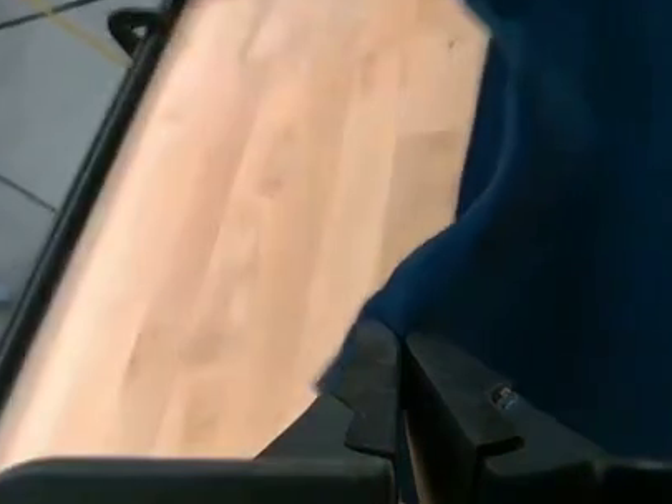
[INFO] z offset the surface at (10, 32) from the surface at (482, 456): 318.6cm.
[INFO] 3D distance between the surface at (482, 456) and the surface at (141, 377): 37.6cm.
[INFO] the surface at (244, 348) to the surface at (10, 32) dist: 369.6cm.
